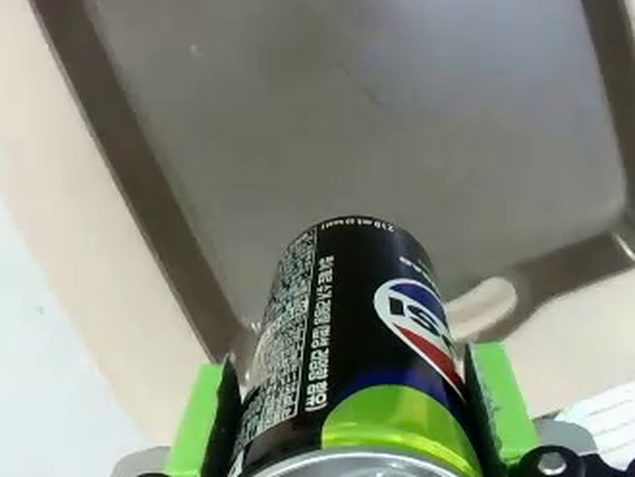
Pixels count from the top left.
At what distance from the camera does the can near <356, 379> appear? 4.8in
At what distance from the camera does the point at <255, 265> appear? 16.5in
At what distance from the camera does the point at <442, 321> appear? 6.3in
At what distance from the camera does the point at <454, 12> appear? 13.6in
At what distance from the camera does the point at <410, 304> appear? 5.9in
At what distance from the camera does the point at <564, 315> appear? 16.8in
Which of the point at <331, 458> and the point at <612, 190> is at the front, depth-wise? The point at <331, 458>
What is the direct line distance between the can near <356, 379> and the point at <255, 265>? 11.8in
